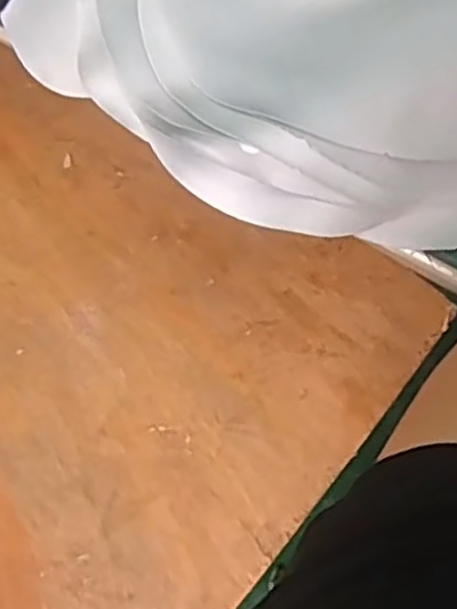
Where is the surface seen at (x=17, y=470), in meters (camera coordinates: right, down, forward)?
(-0.189, 0.145, 0.723)

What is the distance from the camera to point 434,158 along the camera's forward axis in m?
0.407

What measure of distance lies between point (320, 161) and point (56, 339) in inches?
17.58

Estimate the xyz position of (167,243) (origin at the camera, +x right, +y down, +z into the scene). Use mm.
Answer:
(-63, -67, 788)

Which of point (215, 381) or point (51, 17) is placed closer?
point (51, 17)

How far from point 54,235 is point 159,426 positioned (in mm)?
232

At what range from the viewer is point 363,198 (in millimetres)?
405

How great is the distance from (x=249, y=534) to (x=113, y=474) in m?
0.135

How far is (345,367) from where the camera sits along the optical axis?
737 mm

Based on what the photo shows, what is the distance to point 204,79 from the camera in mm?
417

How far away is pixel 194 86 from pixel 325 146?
8.7 cm

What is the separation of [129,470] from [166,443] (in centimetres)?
4.0

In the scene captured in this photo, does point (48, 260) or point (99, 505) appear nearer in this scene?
point (99, 505)

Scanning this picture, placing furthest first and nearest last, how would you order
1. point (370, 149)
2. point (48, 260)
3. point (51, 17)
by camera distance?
point (48, 260) → point (51, 17) → point (370, 149)

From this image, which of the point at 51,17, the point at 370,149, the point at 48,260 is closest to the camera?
the point at 370,149

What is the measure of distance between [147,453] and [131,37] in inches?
16.21

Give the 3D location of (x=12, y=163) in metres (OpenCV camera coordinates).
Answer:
(-0.240, -0.160, 0.833)

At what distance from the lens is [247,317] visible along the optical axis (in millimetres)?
754

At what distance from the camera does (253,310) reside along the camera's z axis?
757 mm

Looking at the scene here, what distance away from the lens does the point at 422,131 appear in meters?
0.399

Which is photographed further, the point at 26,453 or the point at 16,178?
the point at 16,178

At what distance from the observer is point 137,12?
441mm

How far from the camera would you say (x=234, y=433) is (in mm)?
721
